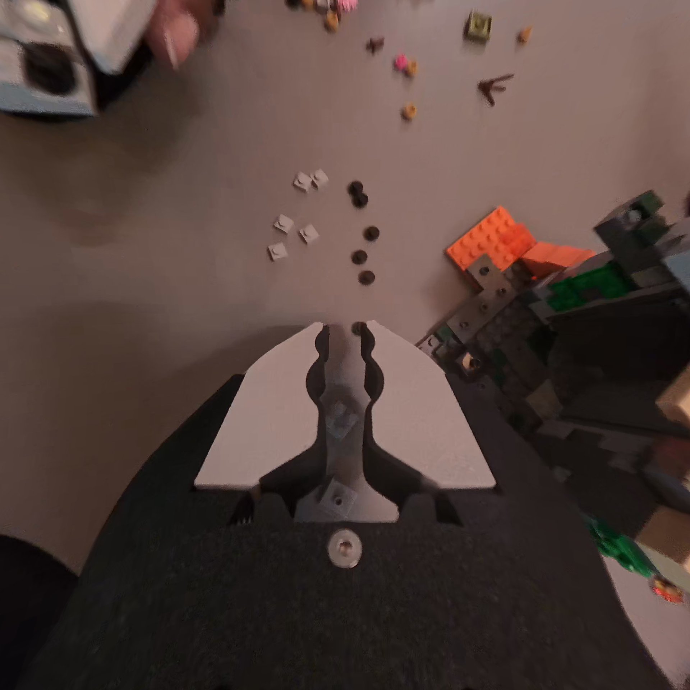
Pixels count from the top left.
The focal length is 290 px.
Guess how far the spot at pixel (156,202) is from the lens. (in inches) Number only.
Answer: 6.3
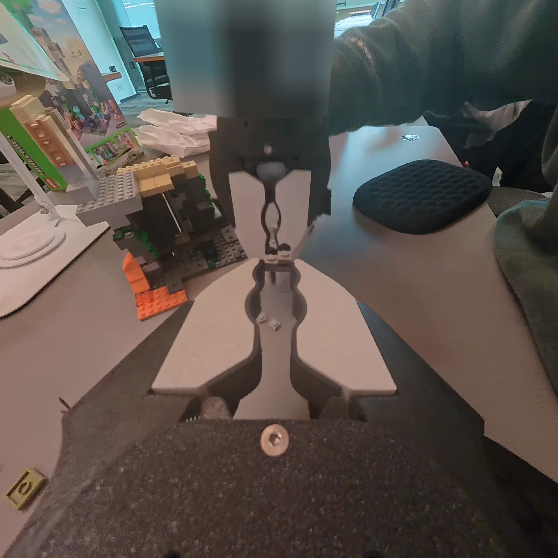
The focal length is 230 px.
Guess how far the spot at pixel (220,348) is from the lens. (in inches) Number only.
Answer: 2.9
